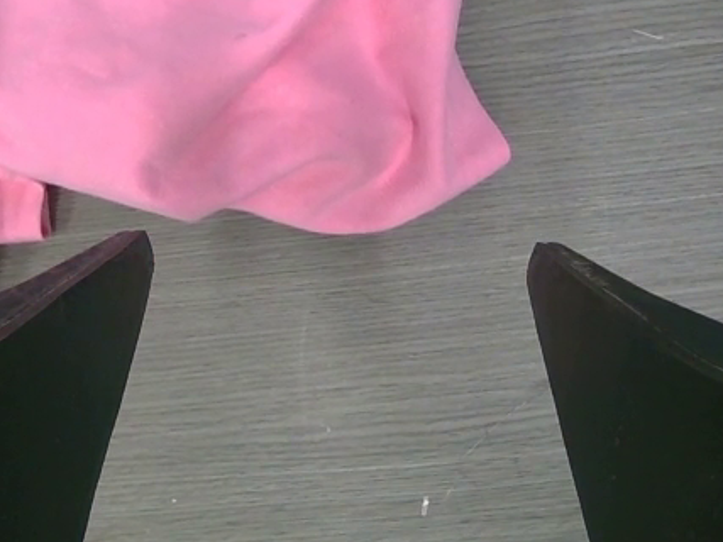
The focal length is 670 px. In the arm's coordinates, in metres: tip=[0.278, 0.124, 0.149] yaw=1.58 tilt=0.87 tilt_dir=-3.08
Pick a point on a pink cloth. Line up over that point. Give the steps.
Pink cloth: pixel (154, 0)
Where the gripper would land: (356, 221)
Error right in the image ≈ -0.071 m
Error up in the image ≈ 0.079 m
Image right, in the arm's axes = (cos(yaw), sin(yaw)) = (cos(1.58), sin(1.58)) = (-0.009, 1.000)
Image up, in the arm's axes = (-sin(yaw), cos(yaw)) = (-1.000, -0.009)
Move = error right · image right + error up · image up = -0.071 · (-0.009, 1.000) + 0.079 · (-1.000, -0.009) = (-0.078, -0.072) m
Goal = tip + move = (0.278, 0.124) + (-0.078, -0.072) = (0.200, 0.052) m
Distance to move = √((-0.078)² + (-0.072)²) = 0.106 m
Lined up to begin with (within 0.02 m)? 0.106 ≥ 0.02, so no
